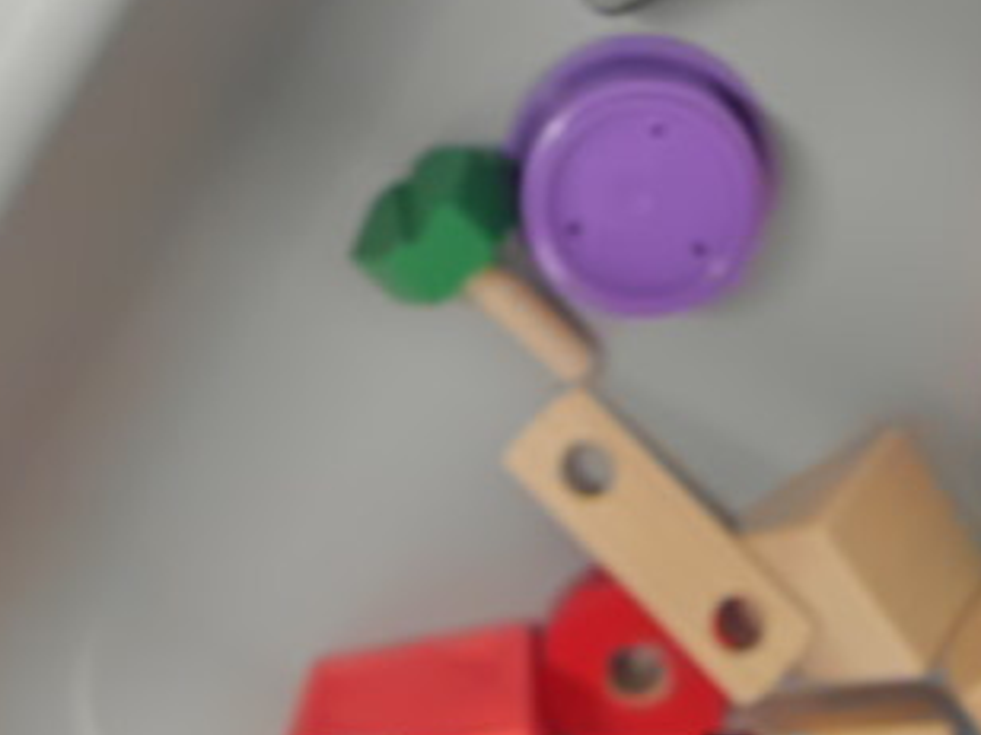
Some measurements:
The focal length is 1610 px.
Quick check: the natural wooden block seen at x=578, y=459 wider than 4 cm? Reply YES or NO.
NO
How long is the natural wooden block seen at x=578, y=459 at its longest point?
8.2 cm
